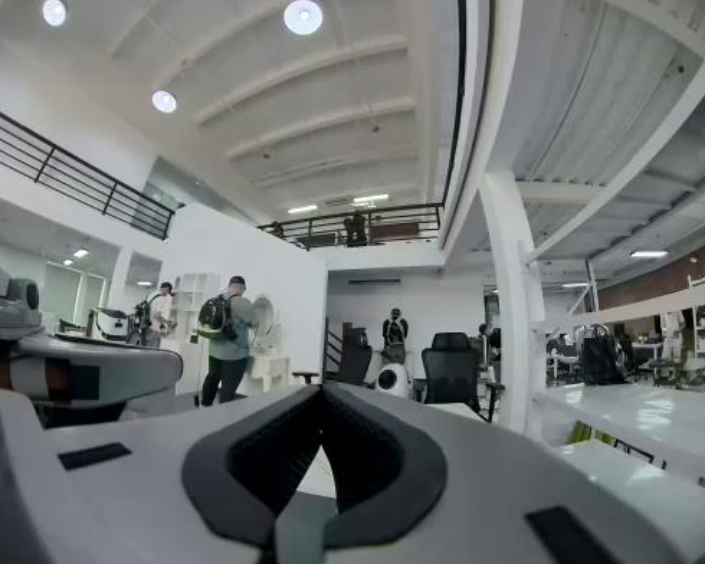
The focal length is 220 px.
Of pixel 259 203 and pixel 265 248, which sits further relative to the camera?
pixel 259 203

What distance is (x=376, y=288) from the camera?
4.938 meters

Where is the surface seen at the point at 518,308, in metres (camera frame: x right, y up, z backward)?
(1.085, -0.174, -1.265)

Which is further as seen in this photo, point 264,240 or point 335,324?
point 335,324

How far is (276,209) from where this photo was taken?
305.54 inches

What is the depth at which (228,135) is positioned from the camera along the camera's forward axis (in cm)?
464.6

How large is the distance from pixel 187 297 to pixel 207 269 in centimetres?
57.1

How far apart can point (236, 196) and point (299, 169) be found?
220.8cm

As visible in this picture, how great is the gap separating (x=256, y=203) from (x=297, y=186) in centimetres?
157.9

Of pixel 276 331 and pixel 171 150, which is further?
pixel 171 150

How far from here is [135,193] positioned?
301.8cm

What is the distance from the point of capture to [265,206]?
23.816 ft

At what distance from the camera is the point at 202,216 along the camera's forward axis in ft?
11.667

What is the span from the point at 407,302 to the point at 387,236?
150.6cm

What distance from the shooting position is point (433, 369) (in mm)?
1776

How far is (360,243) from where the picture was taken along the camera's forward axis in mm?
4521

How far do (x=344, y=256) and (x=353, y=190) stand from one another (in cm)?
382.0

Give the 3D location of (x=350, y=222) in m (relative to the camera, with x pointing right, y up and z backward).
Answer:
(-0.032, 1.264, -4.525)

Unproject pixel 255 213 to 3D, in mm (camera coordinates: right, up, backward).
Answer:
(-3313, 2373, -6831)

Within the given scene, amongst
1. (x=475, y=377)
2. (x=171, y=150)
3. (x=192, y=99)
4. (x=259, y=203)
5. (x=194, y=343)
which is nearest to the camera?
(x=475, y=377)

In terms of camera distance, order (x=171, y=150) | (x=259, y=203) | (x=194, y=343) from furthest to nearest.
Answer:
1. (x=259, y=203)
2. (x=171, y=150)
3. (x=194, y=343)

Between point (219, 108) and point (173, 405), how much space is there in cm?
602.6

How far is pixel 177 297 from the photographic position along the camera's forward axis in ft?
9.866
